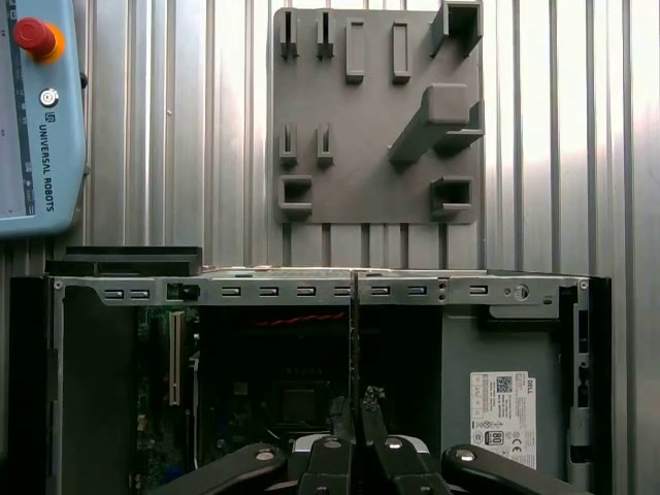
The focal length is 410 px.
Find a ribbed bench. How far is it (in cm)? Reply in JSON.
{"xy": [578, 134], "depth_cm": 42.2}
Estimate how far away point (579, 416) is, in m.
0.251
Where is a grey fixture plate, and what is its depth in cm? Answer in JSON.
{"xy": [376, 113], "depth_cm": 40.9}
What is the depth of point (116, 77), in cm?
40.7
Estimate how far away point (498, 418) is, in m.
0.259
